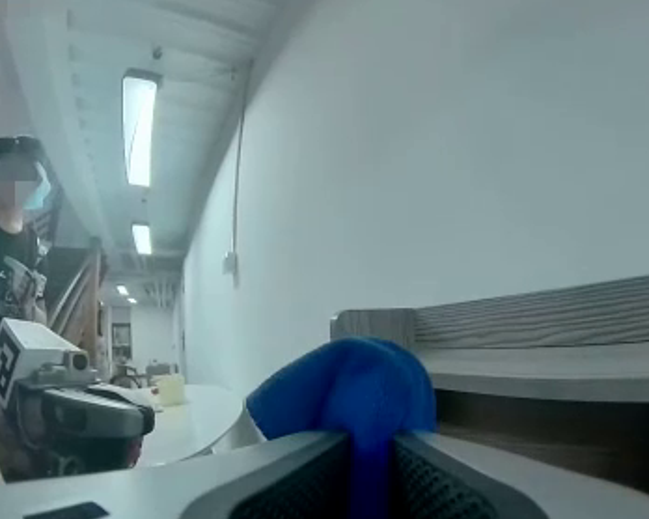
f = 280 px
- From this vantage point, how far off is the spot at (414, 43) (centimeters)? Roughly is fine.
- 42 centimeters
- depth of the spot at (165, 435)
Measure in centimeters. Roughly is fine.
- 70 centimeters
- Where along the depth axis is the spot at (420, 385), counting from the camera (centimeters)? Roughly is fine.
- 10 centimeters
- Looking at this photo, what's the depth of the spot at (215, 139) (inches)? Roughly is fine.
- 89 inches
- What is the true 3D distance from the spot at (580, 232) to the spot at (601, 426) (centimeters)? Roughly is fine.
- 18 centimeters
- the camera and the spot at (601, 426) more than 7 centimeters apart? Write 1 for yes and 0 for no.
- 1
